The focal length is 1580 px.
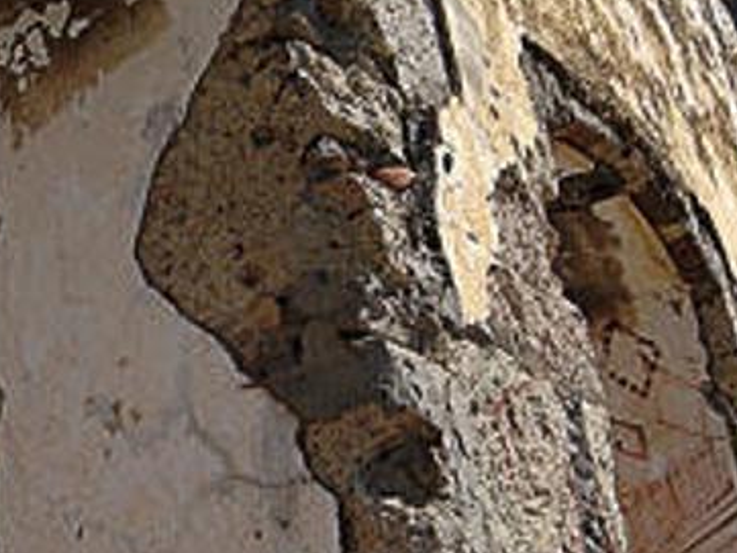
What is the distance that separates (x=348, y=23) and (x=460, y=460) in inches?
28.3

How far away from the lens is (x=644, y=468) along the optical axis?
4264 millimetres

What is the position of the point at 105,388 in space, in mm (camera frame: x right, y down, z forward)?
(-384, 163, 2285)

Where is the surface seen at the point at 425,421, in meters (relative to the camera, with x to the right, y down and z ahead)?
(0.07, 0.20, 2.19)

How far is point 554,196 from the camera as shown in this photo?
11.2 feet

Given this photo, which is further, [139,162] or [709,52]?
[709,52]

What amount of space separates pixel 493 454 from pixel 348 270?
0.38m

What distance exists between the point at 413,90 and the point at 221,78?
1.17 ft

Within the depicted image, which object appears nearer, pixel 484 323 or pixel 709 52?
pixel 484 323

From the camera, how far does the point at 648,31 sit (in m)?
4.76

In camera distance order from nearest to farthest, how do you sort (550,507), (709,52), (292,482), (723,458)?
(292,482), (550,507), (723,458), (709,52)

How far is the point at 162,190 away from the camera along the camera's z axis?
2.35 meters

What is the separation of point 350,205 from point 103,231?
38 cm

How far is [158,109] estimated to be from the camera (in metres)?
2.42

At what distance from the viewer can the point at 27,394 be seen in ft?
7.71

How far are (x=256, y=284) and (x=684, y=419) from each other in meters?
2.24

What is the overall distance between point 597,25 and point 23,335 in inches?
87.9

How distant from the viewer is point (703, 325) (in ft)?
14.2

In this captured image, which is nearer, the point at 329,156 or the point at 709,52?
the point at 329,156

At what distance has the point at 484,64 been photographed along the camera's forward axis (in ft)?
10.3

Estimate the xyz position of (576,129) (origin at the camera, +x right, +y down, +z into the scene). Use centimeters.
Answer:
(46, -33, 375)

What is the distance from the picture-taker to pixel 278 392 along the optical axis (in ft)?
7.19

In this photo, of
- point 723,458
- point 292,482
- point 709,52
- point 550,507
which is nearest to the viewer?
point 292,482
